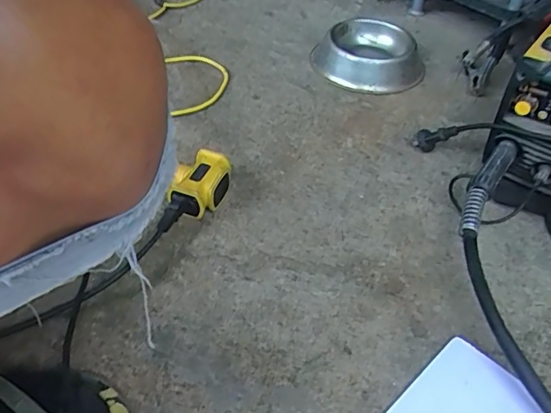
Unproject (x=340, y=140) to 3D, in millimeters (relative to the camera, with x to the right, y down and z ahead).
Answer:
(97, -99, 772)

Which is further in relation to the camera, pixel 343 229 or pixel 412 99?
pixel 412 99

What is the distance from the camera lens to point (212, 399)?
1.580ft

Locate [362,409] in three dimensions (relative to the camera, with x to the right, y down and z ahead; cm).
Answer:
(8.1, 18.9, 48.2)

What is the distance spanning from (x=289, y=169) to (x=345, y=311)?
0.237 m

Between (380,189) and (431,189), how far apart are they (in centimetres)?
7.0

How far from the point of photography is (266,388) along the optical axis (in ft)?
1.619

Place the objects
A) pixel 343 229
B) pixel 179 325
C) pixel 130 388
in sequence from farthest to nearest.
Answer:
pixel 343 229 > pixel 179 325 > pixel 130 388

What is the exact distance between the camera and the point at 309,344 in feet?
1.732

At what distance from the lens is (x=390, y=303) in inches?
22.33

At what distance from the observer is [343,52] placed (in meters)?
0.870

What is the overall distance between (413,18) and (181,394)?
2.842 feet

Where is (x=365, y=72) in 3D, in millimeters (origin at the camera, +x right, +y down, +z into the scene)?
(149, -222, 856)

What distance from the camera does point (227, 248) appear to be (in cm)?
60.8

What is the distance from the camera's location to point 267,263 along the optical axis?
599mm

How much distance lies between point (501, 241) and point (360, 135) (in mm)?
258

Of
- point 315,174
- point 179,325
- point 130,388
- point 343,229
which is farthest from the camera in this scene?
point 315,174

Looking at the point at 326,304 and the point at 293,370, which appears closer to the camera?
the point at 293,370

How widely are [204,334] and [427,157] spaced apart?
0.424m

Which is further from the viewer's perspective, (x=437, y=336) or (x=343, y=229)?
(x=343, y=229)

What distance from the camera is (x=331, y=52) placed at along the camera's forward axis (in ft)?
2.903

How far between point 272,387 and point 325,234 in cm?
20.8

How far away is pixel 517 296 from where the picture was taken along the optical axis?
0.588 metres
